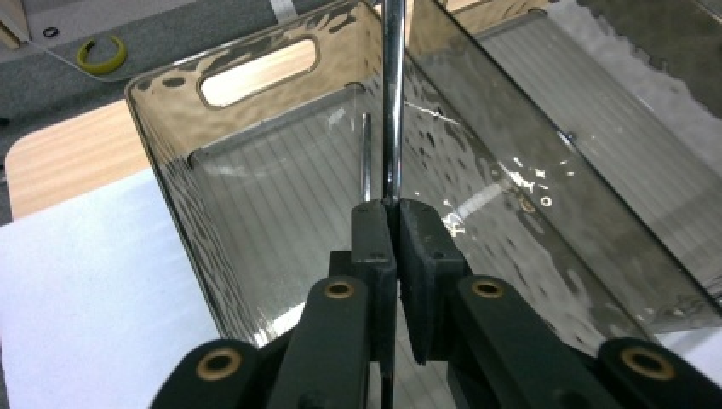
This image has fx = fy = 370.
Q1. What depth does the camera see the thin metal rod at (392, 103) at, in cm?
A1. 9 cm

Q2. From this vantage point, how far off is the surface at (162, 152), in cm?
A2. 21 cm

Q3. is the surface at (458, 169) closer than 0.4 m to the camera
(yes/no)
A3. Yes

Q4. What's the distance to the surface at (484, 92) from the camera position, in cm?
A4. 23 cm

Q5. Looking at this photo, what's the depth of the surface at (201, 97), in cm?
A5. 24 cm

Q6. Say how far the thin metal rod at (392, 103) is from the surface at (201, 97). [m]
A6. 0.20 m

